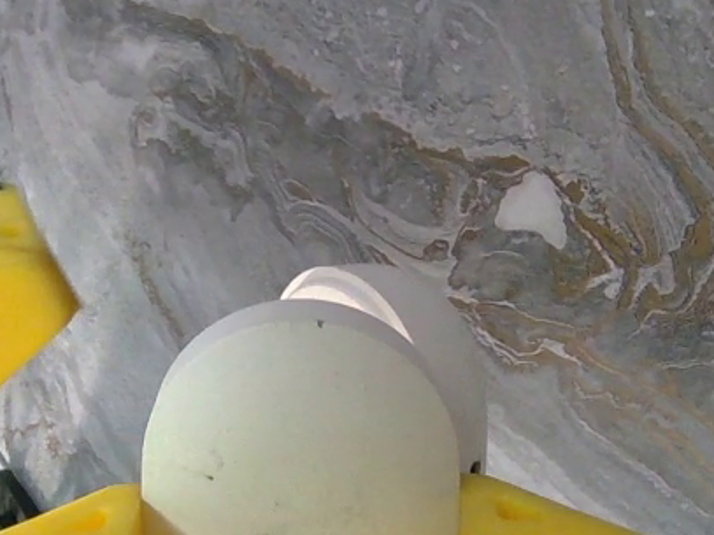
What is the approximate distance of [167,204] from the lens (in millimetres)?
317

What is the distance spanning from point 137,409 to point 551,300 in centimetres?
24.0

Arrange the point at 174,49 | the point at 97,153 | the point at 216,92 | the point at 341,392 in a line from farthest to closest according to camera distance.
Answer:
the point at 97,153
the point at 174,49
the point at 216,92
the point at 341,392

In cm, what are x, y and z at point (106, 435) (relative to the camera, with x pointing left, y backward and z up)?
(14.2, -37.7, -9.5)

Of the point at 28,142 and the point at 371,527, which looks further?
the point at 28,142

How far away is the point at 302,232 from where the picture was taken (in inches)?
9.89

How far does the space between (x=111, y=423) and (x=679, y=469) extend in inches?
11.68

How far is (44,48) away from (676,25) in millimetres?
372

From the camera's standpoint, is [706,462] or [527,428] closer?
[706,462]

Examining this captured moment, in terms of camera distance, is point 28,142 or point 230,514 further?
point 28,142

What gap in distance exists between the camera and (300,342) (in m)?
0.079

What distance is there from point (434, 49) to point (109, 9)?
21.7 cm

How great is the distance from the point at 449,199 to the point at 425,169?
1.3 cm

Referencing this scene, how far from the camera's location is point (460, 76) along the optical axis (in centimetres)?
20.0

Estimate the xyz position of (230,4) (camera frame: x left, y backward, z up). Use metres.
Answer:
(0.051, -0.273, 0.107)

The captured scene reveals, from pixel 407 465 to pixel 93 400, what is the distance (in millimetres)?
349

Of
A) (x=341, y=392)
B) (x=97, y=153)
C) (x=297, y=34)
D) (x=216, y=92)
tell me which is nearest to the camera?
(x=341, y=392)

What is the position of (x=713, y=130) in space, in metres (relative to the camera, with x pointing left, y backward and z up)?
(-0.077, -0.156, 0.030)

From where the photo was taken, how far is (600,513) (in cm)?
18.0

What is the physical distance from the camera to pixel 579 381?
0.181 m

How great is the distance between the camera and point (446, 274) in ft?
0.682

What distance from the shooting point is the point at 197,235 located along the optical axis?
0.985 ft

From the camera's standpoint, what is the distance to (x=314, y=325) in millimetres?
80
